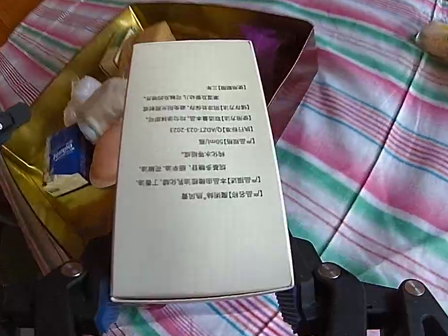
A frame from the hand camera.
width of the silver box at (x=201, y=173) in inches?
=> 2.0
